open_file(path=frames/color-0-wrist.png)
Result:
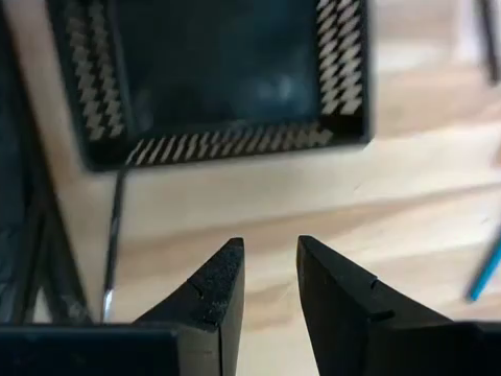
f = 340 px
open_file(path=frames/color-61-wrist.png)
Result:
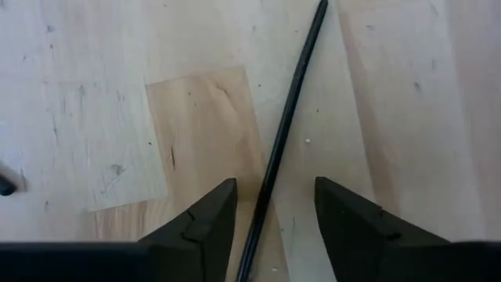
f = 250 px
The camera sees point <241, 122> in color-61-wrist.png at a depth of 101 millimetres.
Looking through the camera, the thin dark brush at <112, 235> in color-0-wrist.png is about 238 millimetres away.
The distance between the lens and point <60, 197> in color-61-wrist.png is 100 millimetres.
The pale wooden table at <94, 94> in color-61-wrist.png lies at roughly 99 millimetres from the camera.
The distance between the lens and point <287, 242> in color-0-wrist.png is 249 millimetres.
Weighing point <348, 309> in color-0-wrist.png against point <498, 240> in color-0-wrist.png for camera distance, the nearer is point <348, 309> in color-0-wrist.png.
